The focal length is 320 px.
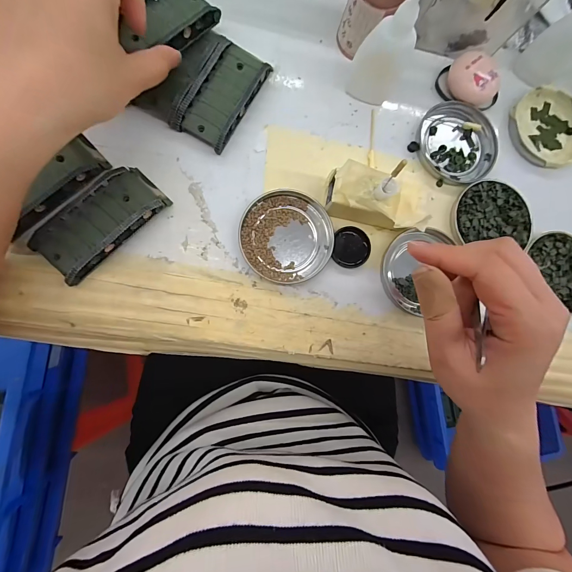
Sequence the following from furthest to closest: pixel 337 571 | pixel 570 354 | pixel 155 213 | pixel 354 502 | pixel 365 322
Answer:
pixel 570 354, pixel 365 322, pixel 155 213, pixel 354 502, pixel 337 571

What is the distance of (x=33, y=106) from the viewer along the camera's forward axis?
0.544 feet

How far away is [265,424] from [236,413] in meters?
0.042

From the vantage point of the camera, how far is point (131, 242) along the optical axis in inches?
10.05

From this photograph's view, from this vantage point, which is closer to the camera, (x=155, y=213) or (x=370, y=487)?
(x=370, y=487)

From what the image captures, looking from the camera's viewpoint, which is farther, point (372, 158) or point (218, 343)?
point (372, 158)

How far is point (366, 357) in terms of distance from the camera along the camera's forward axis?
0.901ft

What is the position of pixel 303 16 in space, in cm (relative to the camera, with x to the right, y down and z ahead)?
(1.6, -25.6, 30.0)

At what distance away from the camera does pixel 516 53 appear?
32.6 cm

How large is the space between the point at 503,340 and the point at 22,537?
0.549 m

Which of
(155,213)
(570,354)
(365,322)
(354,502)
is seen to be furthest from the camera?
(570,354)

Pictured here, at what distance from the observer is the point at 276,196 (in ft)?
0.905

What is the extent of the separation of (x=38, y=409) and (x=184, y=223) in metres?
0.321

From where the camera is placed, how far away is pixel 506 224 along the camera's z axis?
0.985 ft

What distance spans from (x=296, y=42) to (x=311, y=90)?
0.049 metres

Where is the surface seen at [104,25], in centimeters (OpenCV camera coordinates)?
(-10.4, -14.9, 18.0)

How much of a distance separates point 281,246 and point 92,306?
0.513 feet

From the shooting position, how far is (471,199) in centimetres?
29.3

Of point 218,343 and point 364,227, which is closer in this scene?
point 218,343

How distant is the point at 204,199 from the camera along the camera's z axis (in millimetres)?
270

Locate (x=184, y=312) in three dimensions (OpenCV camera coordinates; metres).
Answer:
(-0.082, 0.022, 0.255)

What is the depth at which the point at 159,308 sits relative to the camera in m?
0.250

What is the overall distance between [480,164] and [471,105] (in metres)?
0.056
